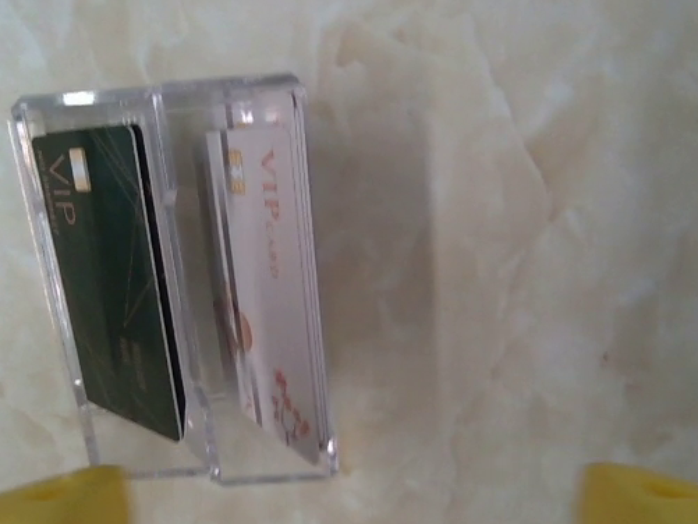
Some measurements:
Follow the gripper's pointing line: does it get within 2.6 centimetres of the card holder at pixel (166, 191)? Format: JSON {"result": false}
Compute the displacement from the fingertips to the thin credit card at pixel (92, 167) in the end-effector frame. Report lengths in centimeters. Format: JSON Count right and up and forward as positive. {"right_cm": -6.9, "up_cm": 3.7, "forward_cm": 7.5}
Looking down the gripper's axis, how far ahead of the tips is the card holder at pixel (166, 191)? Report lengths in centimeters. Format: JSON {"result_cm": 6.1}
